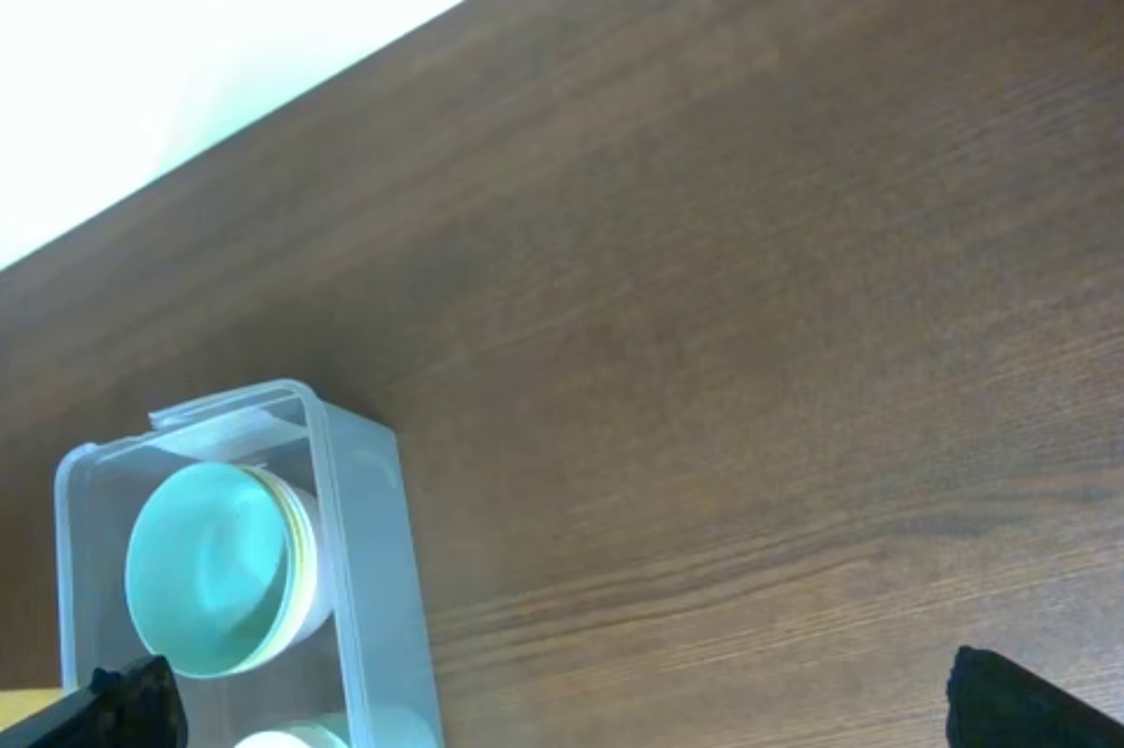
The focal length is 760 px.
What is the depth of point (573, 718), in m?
0.411
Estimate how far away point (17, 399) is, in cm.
61.4
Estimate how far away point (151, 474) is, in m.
0.471
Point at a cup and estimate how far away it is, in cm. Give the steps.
Position in the image: (228, 599)
Edges: (210, 462), (236, 671)
Size in pixels = √((236 − 210)² + (671 − 462)²) = 211 px
Physical size ≈ 11.9 cm
Depth = focal length × physical size / size in pixels = 760 × 11.9 / 211 = 42.9 cm
